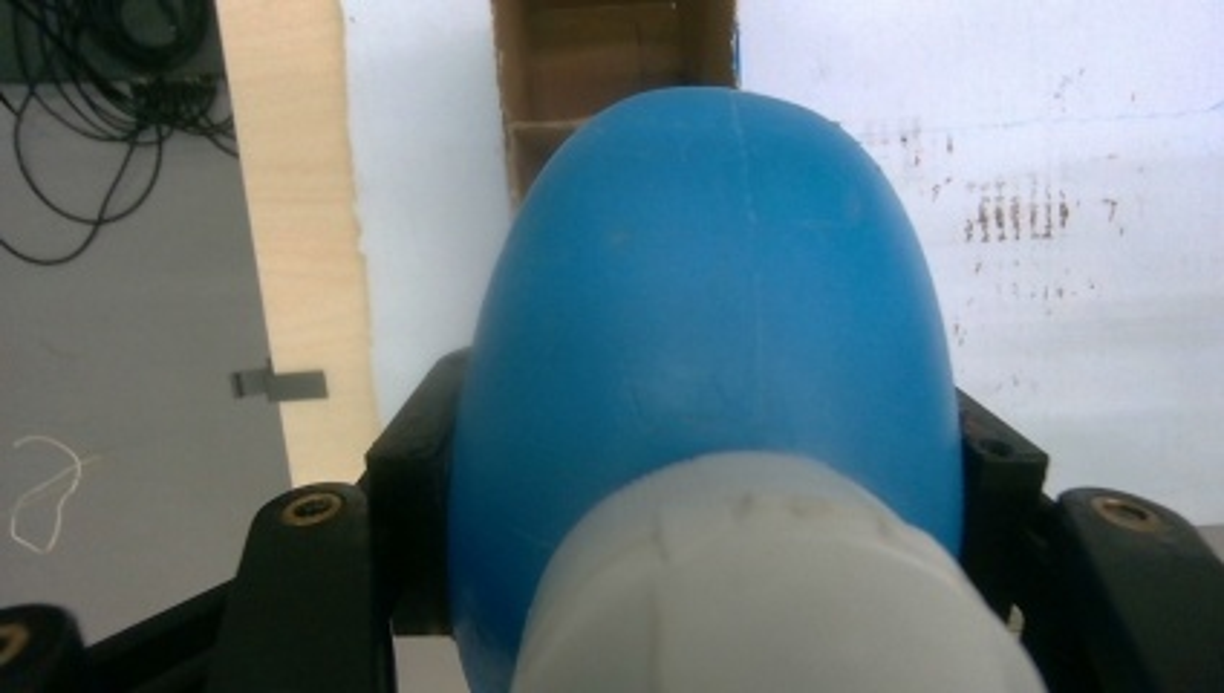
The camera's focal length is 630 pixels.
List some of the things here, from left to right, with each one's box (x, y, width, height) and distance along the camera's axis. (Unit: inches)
black cable: [0, 0, 237, 266], 35.6 in
cardboard box: [494, 0, 242, 205], 15.7 in

